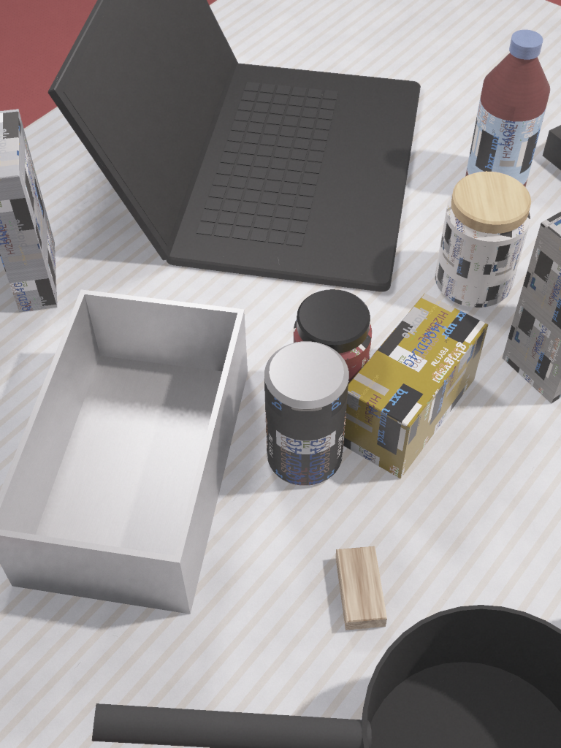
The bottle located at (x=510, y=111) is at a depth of 93.6 centimetres.
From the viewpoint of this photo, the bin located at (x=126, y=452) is 83.2 centimetres away.
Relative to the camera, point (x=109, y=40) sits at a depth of 90.8 centimetres.
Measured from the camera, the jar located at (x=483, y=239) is 85.7 centimetres away.
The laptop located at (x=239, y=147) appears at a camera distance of 106.8 centimetres.
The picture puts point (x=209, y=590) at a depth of 75.5 centimetres.
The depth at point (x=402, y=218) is 101.4 centimetres.
